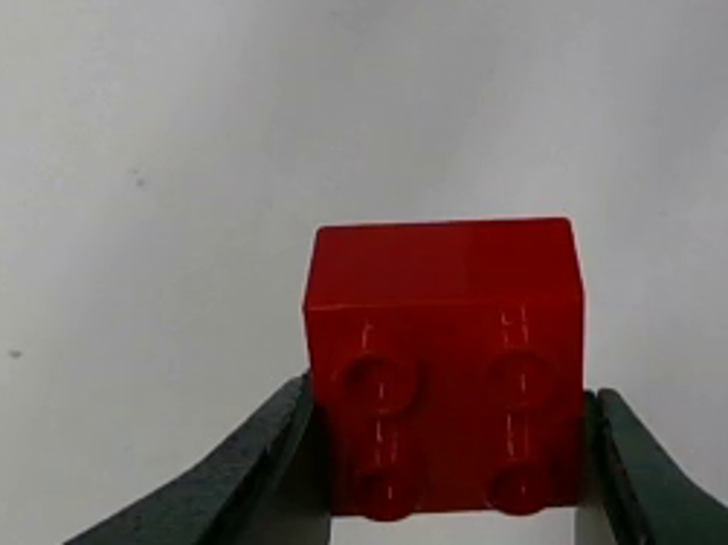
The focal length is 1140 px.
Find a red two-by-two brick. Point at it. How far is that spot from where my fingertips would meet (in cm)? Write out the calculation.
Where the fingertips would meet: at (455, 409), depth ≈ 14.9 cm
Red two-by-two brick: at (442, 326), depth ≈ 12.7 cm
Forward = object depth - fingertip depth = 12.7 - 14.9 = -2.2 cm
Right of the fingertips ≈ -0.1 cm
Down from the fingertips ≈ -1.2 cm
Distance = sqrt(forward^2 + right^2 + down^2) = sqrt((-2.2)^2 + (-0.1)^2 + (-1.2)^2) = 2.5 cm
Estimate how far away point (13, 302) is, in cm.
42.9
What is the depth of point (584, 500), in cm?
13.4
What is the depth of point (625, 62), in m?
0.477
